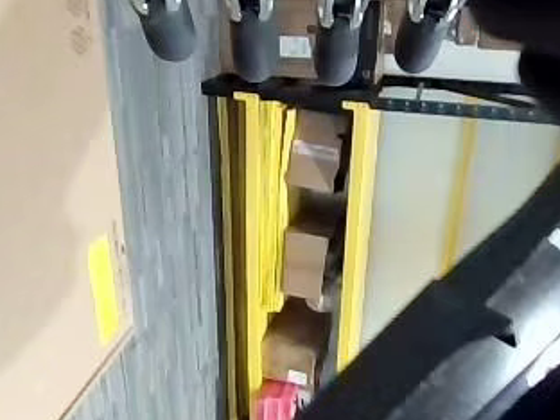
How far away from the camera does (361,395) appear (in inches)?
7.83

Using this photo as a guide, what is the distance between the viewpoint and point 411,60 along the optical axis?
0.185 meters

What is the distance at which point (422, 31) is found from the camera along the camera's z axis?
17.2 centimetres

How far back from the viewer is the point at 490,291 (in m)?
0.202

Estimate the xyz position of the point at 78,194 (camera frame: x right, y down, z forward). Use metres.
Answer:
(-0.167, -0.013, 0.473)

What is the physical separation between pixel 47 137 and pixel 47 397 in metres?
0.214

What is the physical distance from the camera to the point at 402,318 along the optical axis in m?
0.212

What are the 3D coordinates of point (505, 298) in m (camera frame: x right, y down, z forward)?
(0.082, 0.033, 0.202)

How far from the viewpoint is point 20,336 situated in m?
0.425

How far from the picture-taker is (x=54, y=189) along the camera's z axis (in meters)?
0.440

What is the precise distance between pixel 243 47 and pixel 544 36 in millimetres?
130

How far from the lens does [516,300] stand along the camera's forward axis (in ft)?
0.670

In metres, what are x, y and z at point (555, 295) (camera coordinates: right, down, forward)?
(0.107, 0.033, 0.213)

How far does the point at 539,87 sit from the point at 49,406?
491 millimetres

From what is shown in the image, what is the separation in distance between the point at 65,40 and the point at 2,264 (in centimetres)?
17.0

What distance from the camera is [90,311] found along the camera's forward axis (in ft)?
1.705
